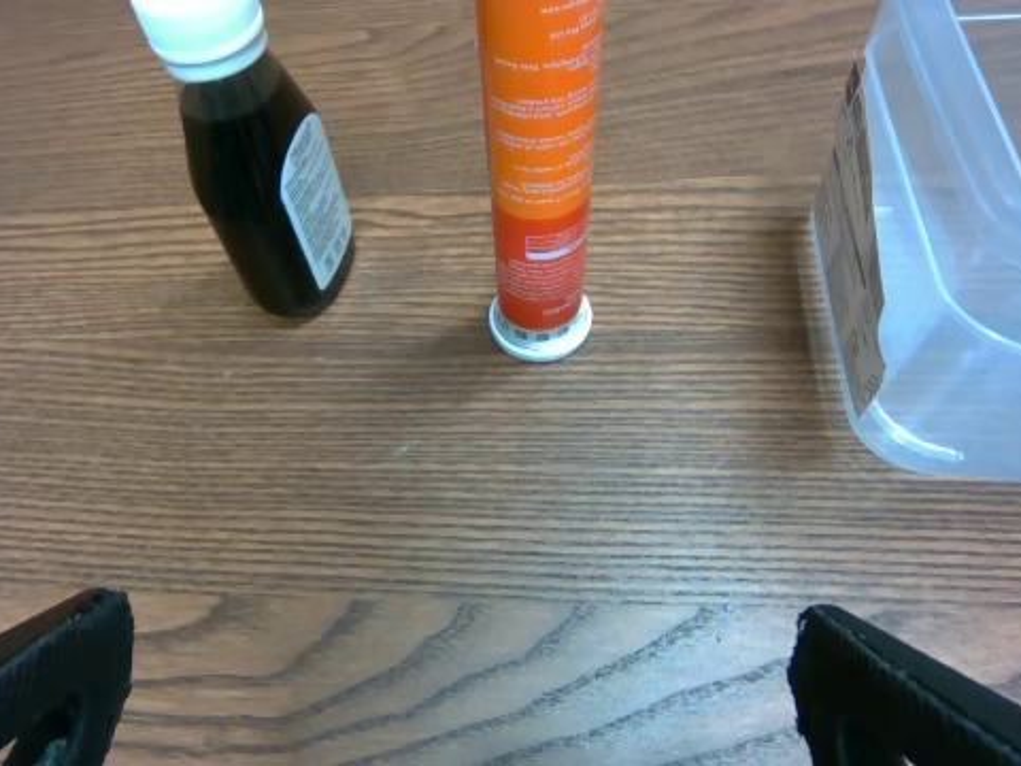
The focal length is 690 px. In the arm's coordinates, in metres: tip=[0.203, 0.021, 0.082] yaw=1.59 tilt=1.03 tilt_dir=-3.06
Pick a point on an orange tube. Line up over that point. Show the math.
Orange tube: at (539, 32)
Where the gripper would land: (489, 721)
Offset right in the picture ≈ 0.018 m
Offset up in the picture ≈ 0.111 m
Picture right, in the arm's axes = (cos(yaw), sin(yaw)) = (cos(1.59), sin(1.59)) = (-0.019, 1.000)
Picture up, in the arm's axes = (-sin(yaw), cos(yaw)) = (-1.000, -0.019)
Move = offset right * picture right + offset up * picture up = 0.018 * (-0.019, 1.000) + 0.111 * (-1.000, -0.019) = (-0.111, 0.016) m
Goal = tip + move = (0.203, 0.021) + (-0.111, 0.016) = (0.092, 0.037) m
Length of the move = sqrt((-0.111)^2 + 0.016^2) = 0.112 m
Lined up before the move (within 0.02 m)? 0.112 >= 0.02, so no
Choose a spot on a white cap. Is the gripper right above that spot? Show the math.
White cap: at (205, 32)
Where the gripper would land: (489, 721)
Offset right in the picture ≈ -0.062 m
Offset up in the picture ≈ 0.140 m
Picture right, in the arm's axes = (cos(yaw), sin(yaw)) = (cos(1.59), sin(1.59)) = (-0.019, 1.000)
Picture up, in the arm's axes = (-sin(yaw), cos(yaw)) = (-1.000, -0.019)
Move = offset right * picture right + offset up * picture up = -0.062 * (-0.019, 1.000) + 0.140 * (-1.000, -0.019) = (-0.139, -0.065) m
Goal = tip + move = (0.203, 0.021) + (-0.139, -0.065) = (0.064, -0.044) m
Length of the move = sqrt((-0.139)^2 + (-0.065)^2) = 0.153 m
Lined up (within 0.02 m)? 0.153 >= 0.02, so no
